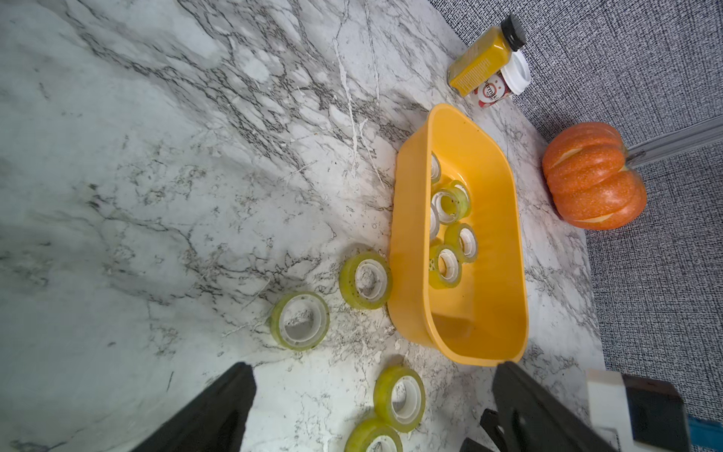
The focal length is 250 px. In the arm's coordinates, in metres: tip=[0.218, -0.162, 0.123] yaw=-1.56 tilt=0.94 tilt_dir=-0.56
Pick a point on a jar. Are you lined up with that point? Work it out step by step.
Jar: pixel (508, 82)
Where the gripper would land if lowered vertically: (283, 345)
Offset right in the picture ≈ 0.298 m
Offset up in the picture ≈ 0.333 m
Picture right, in the arm's axes = (cos(yaw), sin(yaw)) = (cos(-1.56), sin(-1.56)) = (0.011, -1.000)
Picture up, in the arm's axes = (-sin(yaw), cos(yaw)) = (1.000, 0.011)
Move = offset right * picture right + offset up * picture up = 0.298 * (0.011, -1.000) + 0.333 * (1.000, 0.011) = (0.336, -0.294) m
Goal = tip + move = (0.218, -0.162) + (0.336, -0.294) = (0.554, -0.456) m
Length of the move = sqrt(0.336^2 + (-0.294)^2) = 0.446 m
Lined up (within 0.02 m)? 0.446 >= 0.02, so no
